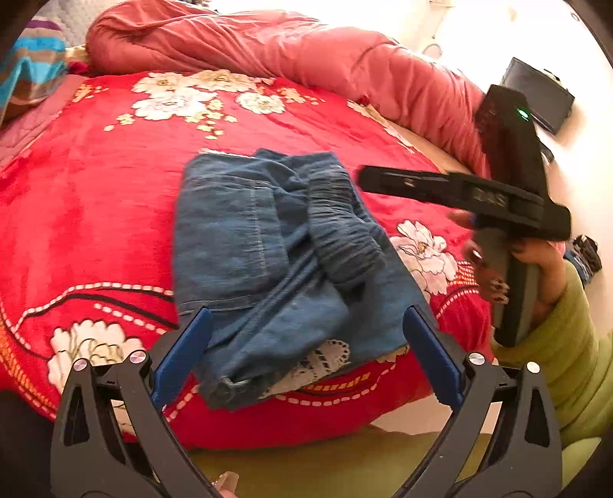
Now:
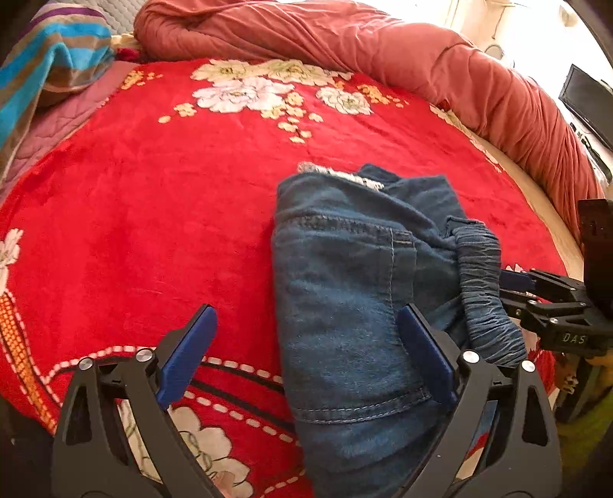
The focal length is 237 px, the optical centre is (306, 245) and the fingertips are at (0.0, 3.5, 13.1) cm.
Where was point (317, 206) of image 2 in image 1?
[203, 173]
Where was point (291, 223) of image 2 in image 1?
[184, 187]
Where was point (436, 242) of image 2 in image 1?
[294, 185]
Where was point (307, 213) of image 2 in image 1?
[194, 178]
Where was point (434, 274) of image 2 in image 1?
[288, 206]
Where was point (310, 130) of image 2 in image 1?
[223, 129]
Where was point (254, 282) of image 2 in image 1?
[166, 234]
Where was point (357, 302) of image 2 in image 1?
[220, 227]
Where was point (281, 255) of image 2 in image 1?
[176, 208]
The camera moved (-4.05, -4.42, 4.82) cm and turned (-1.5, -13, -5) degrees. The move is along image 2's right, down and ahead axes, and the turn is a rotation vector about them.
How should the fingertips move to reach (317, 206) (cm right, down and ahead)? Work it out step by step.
Match in image 1: (203, 173)
Lens distortion: too large to triangulate
Estimated depth ≈ 12.7 cm
Right of the camera = (x - centre x) · depth / focal length = (317 - 306) · 12.7 / 237 = 0.6 cm
Down from the camera = (y - centre y) · depth / focal length = (206 - 245) · 12.7 / 237 = -2.1 cm
From the fingertips = (right, down, depth) - fingertips = (0.6, -2.1, 12.7) - (0.0, 3.5, 13.1) = (0.6, -5.6, -0.4) cm
Between the fingers? no
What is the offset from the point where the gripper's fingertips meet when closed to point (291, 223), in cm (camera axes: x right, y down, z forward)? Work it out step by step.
Match in image 1: (184, 187)
Lens distortion: too large to triangulate
Estimated depth ≈ 12.5 cm
Right of the camera = (x - centre x) · depth / focal length = (291 - 306) · 12.5 / 237 = -0.8 cm
Down from the camera = (y - centre y) · depth / focal length = (223 - 245) · 12.5 / 237 = -1.2 cm
From the fingertips = (right, down, depth) - fingertips = (-0.8, -1.2, 12.5) - (0.0, 3.5, 13.1) = (-0.8, -4.7, -0.6) cm
Between the fingers? no
